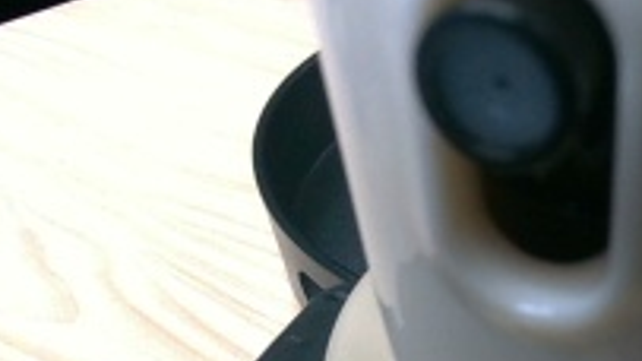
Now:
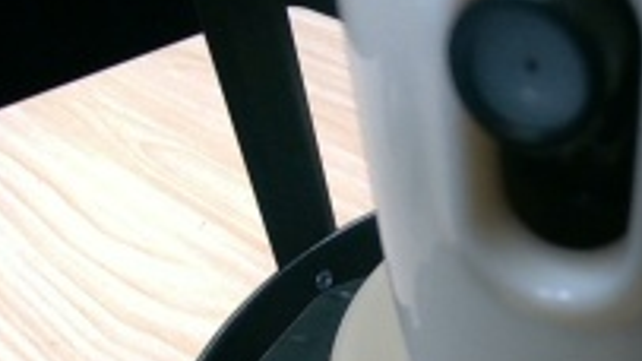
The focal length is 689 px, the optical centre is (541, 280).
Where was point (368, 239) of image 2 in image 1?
hidden
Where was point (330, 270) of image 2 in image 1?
hidden
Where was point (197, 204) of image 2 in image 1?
[233, 51]
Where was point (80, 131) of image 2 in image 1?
[113, 15]
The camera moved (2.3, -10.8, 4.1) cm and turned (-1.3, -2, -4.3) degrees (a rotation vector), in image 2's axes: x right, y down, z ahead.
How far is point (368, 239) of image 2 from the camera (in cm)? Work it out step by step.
Match in image 1: hidden, so can't triangulate
Estimated depth ≈ 26.3 cm
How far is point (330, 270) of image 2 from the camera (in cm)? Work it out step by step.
Match in image 1: hidden, so can't triangulate
Estimated depth ≈ 25.7 cm
